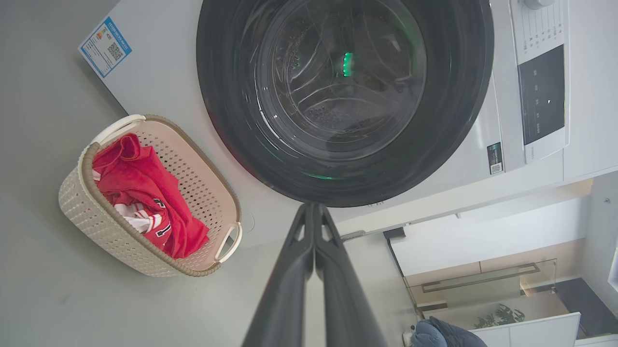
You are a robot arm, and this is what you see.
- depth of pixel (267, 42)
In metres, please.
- 0.402 metres
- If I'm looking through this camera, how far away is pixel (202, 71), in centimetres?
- 39.7 centimetres
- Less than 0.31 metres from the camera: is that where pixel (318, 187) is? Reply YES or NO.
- NO
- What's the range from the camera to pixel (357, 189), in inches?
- 17.7 inches
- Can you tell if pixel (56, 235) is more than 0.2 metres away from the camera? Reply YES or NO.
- YES
